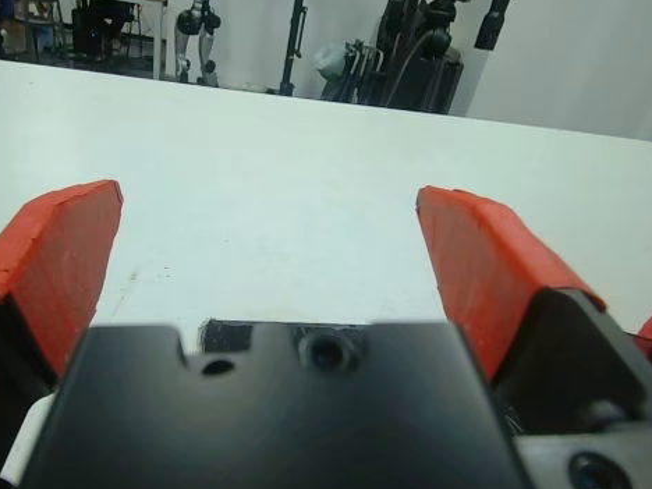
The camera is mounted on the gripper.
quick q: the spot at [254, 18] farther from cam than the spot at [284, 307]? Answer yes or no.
yes
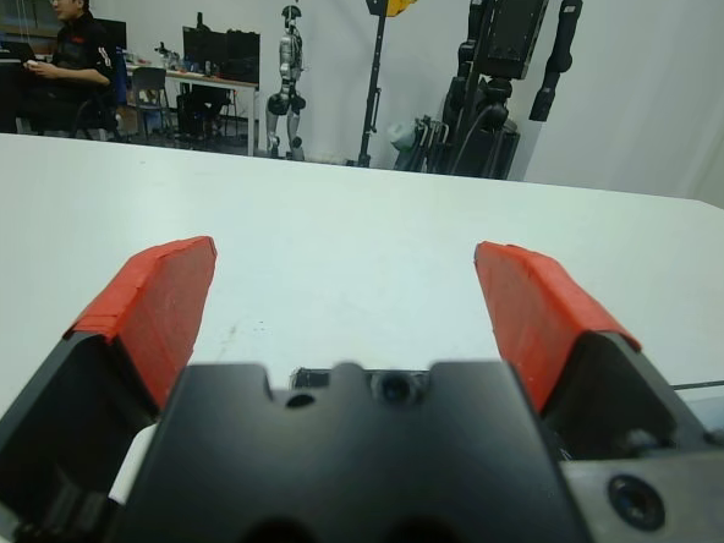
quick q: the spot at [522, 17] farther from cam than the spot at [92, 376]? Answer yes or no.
yes
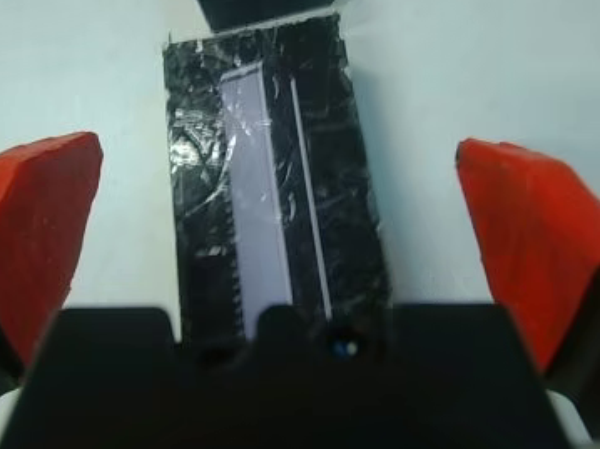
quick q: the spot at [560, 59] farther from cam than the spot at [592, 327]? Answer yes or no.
yes
